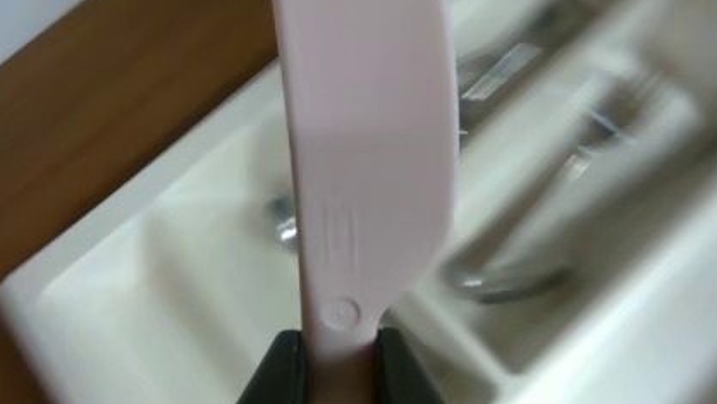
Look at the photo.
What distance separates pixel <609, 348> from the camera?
~31.7 cm
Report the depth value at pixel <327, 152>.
~7.9 cm
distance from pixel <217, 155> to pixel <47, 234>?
~14.2 cm
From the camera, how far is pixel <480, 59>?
~37.3 cm
